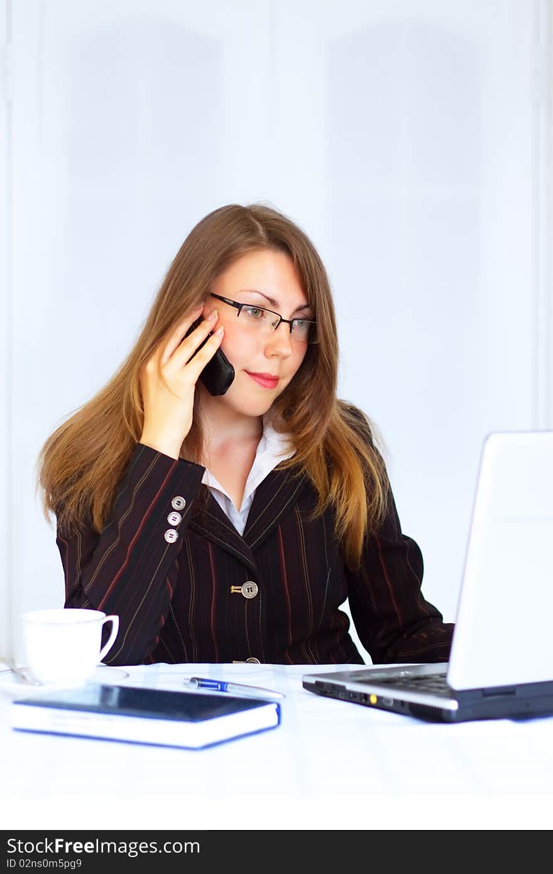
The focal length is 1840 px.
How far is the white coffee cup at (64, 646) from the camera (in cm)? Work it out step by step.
Opposite edges: (21, 631), (118, 631)
True span across the line of sight ≈ 11.2 cm
Apparent span = 118 − 21 = 97 px
Depth = focal length × true span / apparent span = 1840 × 11.2 / 97 = 212.5 cm
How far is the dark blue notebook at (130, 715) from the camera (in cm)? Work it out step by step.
Opposite edges: (11, 707), (279, 726)
True span across the line of sight ≈ 28.4 cm
Apparent span = √((279 − 11)² + (726 − 707)²) = 269 px
Depth = focal length × true span / apparent span = 1840 × 28.4 / 269 = 194.3 cm
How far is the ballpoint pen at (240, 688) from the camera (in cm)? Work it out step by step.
Opposite edges: (185, 681), (283, 695)
True span across the line of sight ≈ 11.5 cm
Apparent span = √((283 − 185)² + (695 − 681)²) = 99 px
Depth = focal length × true span / apparent span = 1840 × 11.5 / 99 = 213.7 cm
